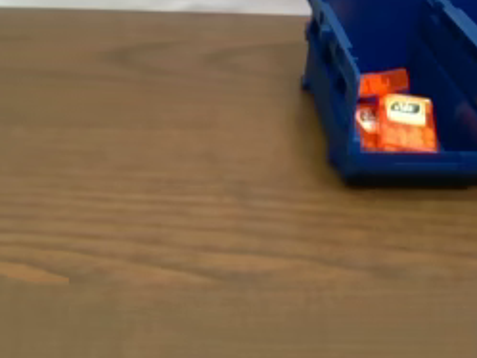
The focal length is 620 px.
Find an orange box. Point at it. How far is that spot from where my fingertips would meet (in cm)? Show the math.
Where the fingertips would meet: at (211, 333), depth ≈ 9.6 cm
Orange box: at (407, 113), depth ≈ 41.2 cm
Ahead = object depth - fingertip depth = 41.2 - 9.6 = 31.6 cm
Right of the fingertips ≈ 13.1 cm
Down from the fingertips ≈ -2.9 cm
Distance = √(ahead² + right² + down²) = √(31.6² + 13.1² + (-2.9)²) = 34.3 cm
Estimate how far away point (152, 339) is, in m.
0.294
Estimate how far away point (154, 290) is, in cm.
32.1
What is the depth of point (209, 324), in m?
0.303
